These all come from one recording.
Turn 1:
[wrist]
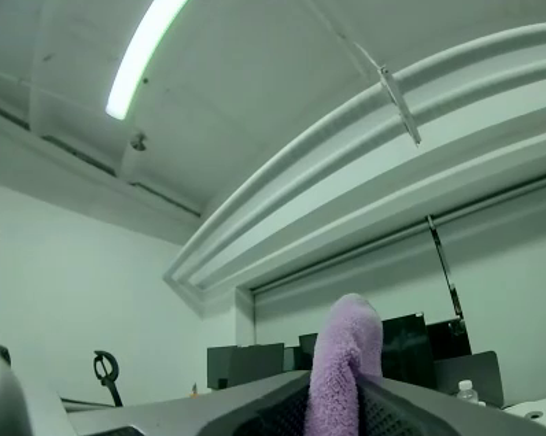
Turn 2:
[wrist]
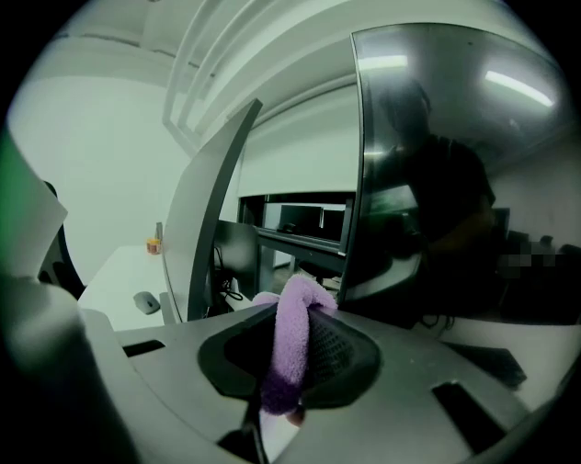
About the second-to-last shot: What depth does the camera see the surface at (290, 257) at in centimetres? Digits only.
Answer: 162.3
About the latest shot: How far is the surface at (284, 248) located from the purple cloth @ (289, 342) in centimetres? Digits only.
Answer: 75.8
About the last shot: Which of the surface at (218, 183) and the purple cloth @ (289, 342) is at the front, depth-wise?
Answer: purple cloth @ (289, 342)
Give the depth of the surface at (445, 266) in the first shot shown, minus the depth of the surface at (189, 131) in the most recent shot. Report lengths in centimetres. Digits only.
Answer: -36.1
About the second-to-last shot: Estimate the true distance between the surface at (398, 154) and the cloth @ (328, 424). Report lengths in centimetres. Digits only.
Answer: 131.8
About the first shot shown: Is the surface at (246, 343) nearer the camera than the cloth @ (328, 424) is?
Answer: No.
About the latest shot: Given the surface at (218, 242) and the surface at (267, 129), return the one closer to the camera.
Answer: surface at (218, 242)
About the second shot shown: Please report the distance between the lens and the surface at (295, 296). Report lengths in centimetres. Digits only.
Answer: 9.5
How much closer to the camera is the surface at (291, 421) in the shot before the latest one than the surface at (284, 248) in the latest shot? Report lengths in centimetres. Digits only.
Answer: 77.3
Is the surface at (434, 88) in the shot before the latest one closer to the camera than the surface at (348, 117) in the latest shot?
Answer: No.
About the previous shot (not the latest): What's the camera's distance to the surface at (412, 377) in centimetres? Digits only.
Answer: 50.0
